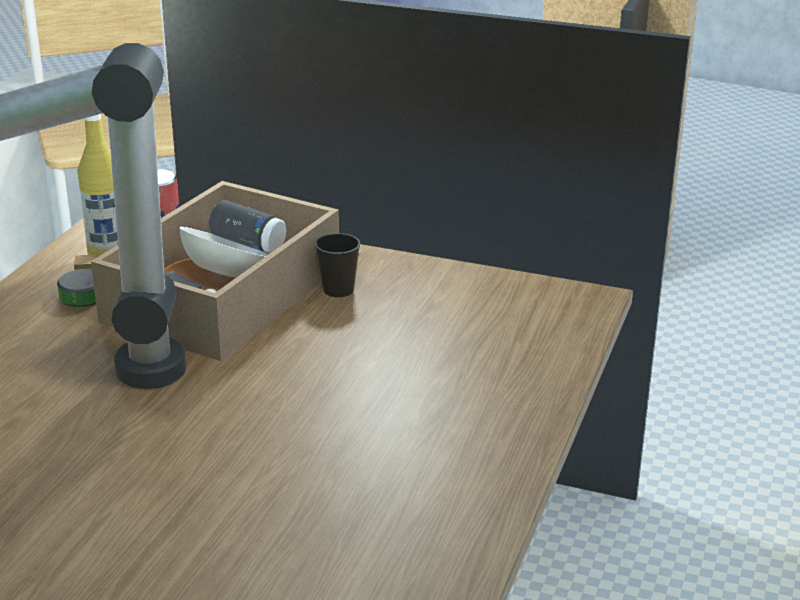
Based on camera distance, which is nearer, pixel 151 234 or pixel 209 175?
pixel 151 234

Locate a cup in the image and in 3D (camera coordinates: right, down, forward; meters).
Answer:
(338, 263), at (-0.109, -0.064, 2.347)

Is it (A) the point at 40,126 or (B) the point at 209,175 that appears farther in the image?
(B) the point at 209,175

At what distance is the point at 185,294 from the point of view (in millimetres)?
2173

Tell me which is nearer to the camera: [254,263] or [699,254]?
[254,263]

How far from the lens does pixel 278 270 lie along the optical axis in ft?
7.525

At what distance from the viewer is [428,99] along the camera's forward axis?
8.982ft

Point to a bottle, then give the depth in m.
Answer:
[97, 190], 2.406 m

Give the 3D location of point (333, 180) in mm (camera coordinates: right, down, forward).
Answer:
(-145, -261, 2906)

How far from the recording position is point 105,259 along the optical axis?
2265 mm

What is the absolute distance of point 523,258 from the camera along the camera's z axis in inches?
111.60

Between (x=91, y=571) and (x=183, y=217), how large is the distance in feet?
2.819

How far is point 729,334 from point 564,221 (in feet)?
3.639

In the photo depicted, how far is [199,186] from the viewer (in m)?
3.036

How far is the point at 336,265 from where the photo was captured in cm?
234.9

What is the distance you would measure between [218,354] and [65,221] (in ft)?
5.266

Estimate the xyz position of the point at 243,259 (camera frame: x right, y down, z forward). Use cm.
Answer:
(-26.8, -6.9, 227.5)

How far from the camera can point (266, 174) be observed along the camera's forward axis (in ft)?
9.706

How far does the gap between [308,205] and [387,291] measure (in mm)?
218
